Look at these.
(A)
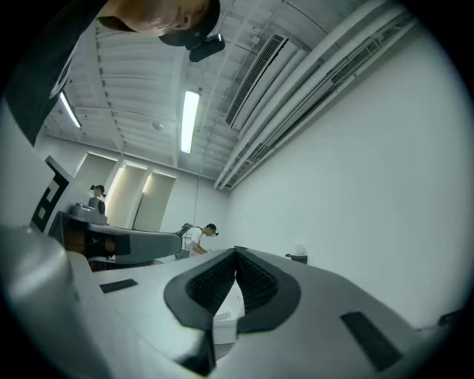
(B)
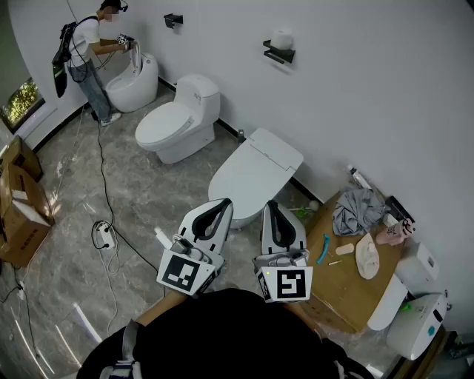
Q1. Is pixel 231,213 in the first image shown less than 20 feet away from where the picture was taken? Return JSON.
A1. {"result": true}

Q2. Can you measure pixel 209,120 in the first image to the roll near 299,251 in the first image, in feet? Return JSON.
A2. {"result_ft": 7.5}

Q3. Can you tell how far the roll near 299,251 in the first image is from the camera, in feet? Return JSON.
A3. {"result_ft": 2.8}

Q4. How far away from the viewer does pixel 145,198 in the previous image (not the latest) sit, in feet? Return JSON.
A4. {"result_ft": 8.3}

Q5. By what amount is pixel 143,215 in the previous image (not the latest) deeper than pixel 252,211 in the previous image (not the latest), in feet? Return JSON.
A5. {"result_ft": 1.4}

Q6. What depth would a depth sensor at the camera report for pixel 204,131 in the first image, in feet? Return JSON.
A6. {"result_ft": 6.6}

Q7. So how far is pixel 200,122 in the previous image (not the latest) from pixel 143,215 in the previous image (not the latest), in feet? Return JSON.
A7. {"result_ft": 8.7}

